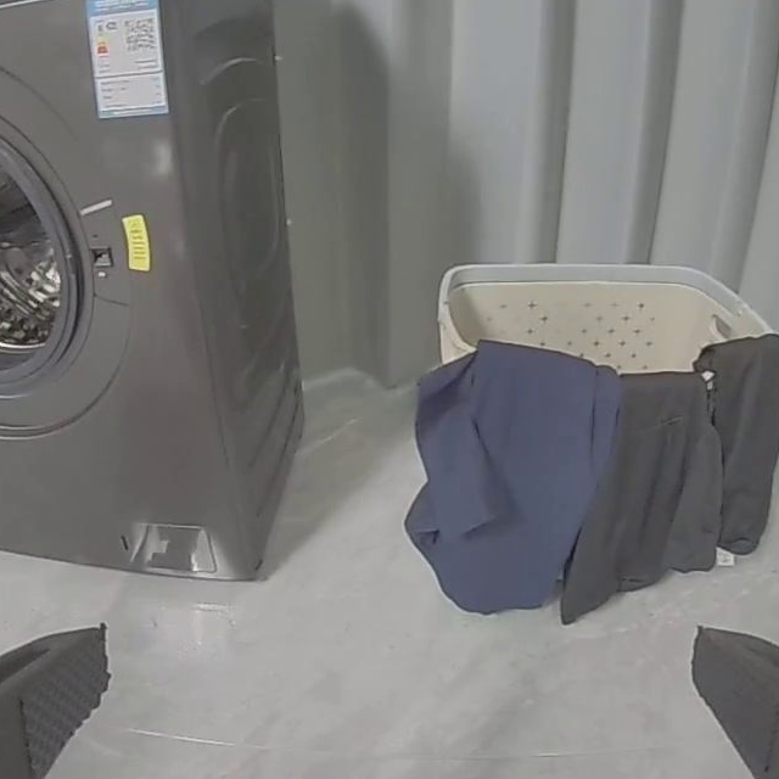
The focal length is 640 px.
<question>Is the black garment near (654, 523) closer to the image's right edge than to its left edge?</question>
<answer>Yes.</answer>
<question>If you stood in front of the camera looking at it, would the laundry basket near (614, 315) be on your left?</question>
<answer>Yes.</answer>
